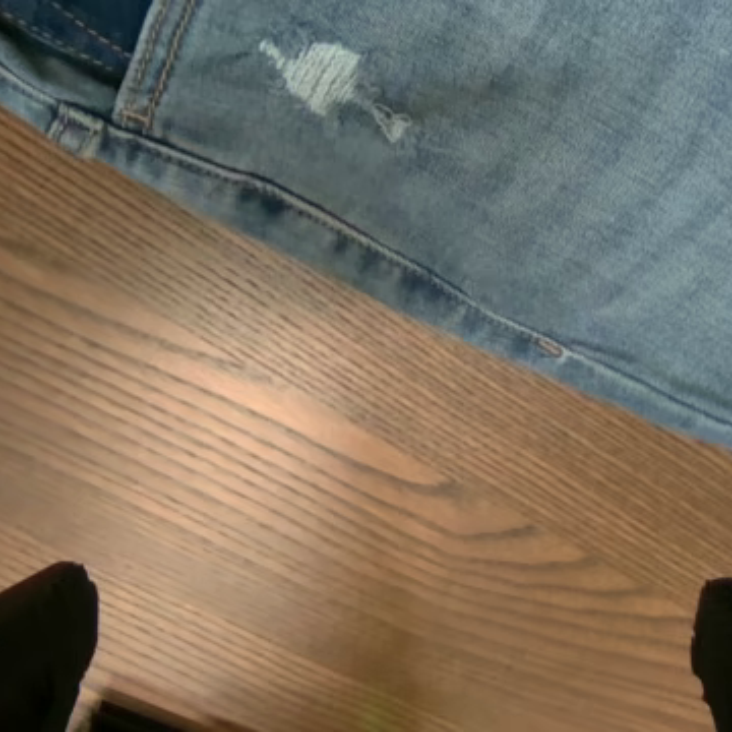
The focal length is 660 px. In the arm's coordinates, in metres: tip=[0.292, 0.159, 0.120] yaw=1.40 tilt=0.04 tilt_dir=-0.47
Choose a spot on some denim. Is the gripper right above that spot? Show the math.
Denim: pixel (698, 196)
Going straight down, the gripper lands at: (403, 281)
Offset right in the image ≈ 0.087 m
Offset up in the image ≈ 0.029 m
Image right, in the arm's axes = (cos(yaw), sin(yaw)) = (cos(1.40), sin(1.40)) = (0.170, 0.985)
Image up, in the arm's axes = (-sin(yaw), cos(yaw)) = (-0.985, 0.170)
Move = offset right · image right + offset up · image up = 0.087 · (0.170, 0.985) + 0.029 · (-0.985, 0.170) = (-0.014, 0.091) m
New position = tip + move = (0.292, 0.159) + (-0.014, 0.091) = (0.278, 0.250) m
Distance to move = √((-0.014)² + 0.091²) = 0.092 m
Lined up (within 0.02 m)? 0.092 ≥ 0.02, so no
